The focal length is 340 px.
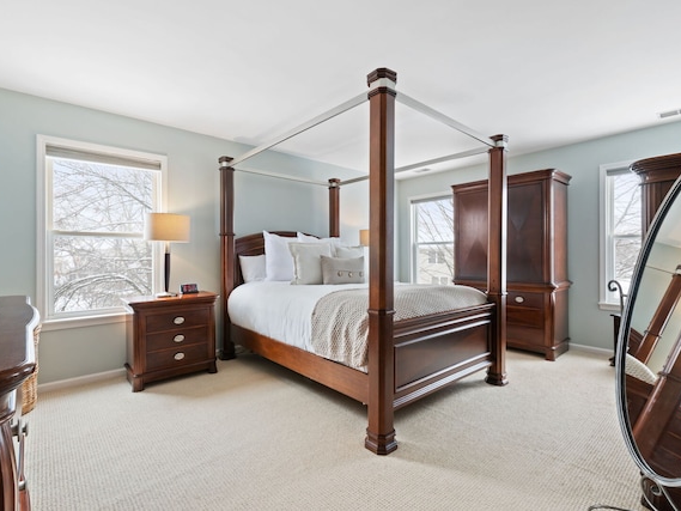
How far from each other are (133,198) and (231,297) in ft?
4.51

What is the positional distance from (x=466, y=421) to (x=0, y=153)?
3.99 m

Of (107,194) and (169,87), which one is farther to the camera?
(107,194)

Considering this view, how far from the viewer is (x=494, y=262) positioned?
117 inches

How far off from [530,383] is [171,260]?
141 inches

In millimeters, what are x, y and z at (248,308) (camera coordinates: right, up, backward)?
(-889, -506, -3248)

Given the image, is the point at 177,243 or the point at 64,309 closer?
the point at 64,309

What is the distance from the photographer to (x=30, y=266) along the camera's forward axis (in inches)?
107

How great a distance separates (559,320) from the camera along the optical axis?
3896 mm

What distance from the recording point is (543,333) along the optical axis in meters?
3.78

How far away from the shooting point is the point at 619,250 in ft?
12.6

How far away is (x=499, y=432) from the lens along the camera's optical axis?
2.17m

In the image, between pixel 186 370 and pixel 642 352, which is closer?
pixel 642 352

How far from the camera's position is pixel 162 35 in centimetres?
203

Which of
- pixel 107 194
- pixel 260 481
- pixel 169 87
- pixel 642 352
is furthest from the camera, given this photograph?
pixel 107 194

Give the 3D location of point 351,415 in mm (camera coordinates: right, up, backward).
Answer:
(70, -1114, -2377)

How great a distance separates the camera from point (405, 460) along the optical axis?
188 cm

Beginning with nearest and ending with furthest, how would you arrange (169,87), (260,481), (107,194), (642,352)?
(642,352) → (260,481) → (169,87) → (107,194)

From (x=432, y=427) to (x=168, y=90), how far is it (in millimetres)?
3180

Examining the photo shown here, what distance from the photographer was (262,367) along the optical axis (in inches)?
132

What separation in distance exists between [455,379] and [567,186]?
2.93 meters

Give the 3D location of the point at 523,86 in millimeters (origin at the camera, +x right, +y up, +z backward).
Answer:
(1428, 1321, -2730)

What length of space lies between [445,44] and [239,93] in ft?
5.31
